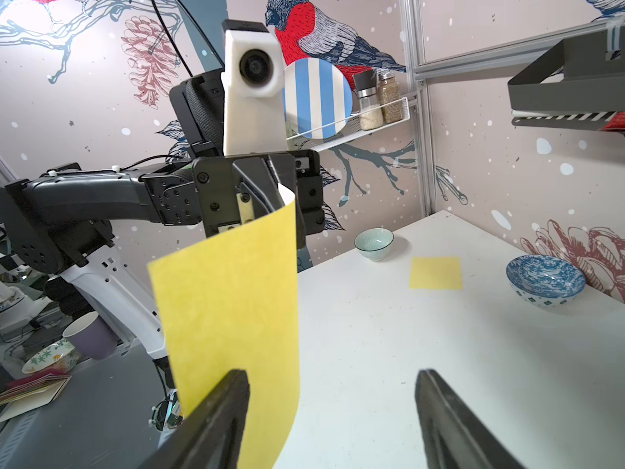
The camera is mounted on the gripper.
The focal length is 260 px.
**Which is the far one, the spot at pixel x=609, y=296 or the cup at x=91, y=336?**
the cup at x=91, y=336

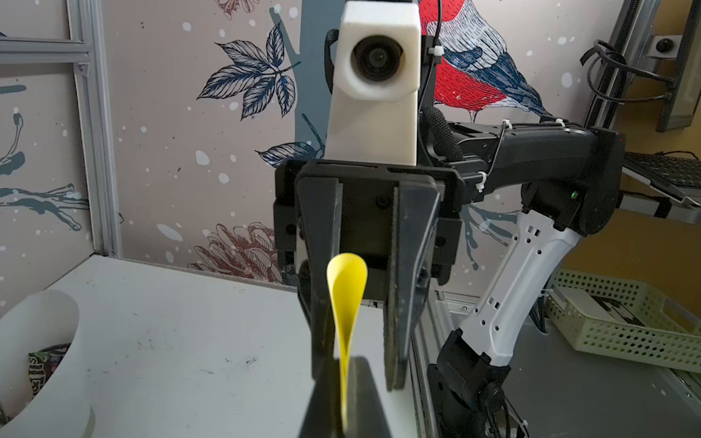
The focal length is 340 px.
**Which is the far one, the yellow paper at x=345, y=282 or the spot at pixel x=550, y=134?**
the spot at pixel x=550, y=134

